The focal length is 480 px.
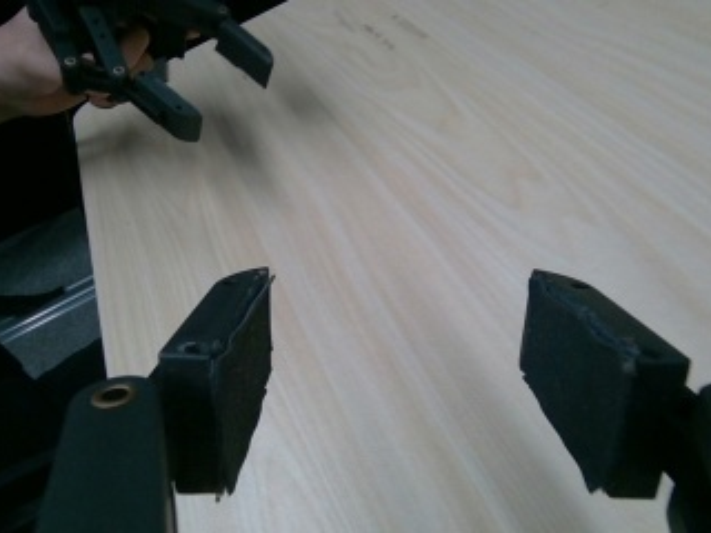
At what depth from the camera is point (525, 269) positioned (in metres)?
0.23

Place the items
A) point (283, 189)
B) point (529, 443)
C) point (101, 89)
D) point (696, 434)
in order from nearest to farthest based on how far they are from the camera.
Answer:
point (696, 434), point (529, 443), point (101, 89), point (283, 189)

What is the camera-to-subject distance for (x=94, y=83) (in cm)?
25.4

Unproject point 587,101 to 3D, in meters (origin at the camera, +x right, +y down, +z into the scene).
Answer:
(0.139, -0.099, 0.289)

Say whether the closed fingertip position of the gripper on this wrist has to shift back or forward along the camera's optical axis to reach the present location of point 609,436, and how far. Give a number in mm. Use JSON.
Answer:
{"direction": "back", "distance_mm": 38}

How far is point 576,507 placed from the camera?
17.4 centimetres

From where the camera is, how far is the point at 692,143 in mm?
253

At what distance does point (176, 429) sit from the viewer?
0.237 feet

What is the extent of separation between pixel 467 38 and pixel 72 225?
139.6cm

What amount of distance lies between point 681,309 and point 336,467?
0.16 metres

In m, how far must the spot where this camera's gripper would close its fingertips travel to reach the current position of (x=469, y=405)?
0.11

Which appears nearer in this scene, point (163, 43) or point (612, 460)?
point (612, 460)

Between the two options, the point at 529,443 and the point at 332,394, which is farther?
the point at 332,394

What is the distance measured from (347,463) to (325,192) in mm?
163

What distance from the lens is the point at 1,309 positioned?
3.926 ft

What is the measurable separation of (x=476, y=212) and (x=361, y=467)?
14.4 cm

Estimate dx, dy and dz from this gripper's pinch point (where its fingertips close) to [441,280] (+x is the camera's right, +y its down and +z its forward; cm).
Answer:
(3.5, -0.1, 13.1)

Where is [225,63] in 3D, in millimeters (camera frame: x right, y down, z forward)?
(-117, -183, 431)

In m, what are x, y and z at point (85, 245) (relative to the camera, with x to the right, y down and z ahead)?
(-0.759, -0.059, 1.340)

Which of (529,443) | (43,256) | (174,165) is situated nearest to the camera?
(529,443)

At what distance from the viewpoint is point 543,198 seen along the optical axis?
0.26 meters

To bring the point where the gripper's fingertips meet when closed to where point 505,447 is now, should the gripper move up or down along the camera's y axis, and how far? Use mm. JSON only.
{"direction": "down", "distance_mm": 63}

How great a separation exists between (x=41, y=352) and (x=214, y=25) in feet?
3.87

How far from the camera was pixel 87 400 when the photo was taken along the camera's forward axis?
0.07 meters

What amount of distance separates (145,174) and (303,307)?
0.629 ft

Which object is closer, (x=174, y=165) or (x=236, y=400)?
(x=236, y=400)

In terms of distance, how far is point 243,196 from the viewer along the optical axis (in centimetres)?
31.9
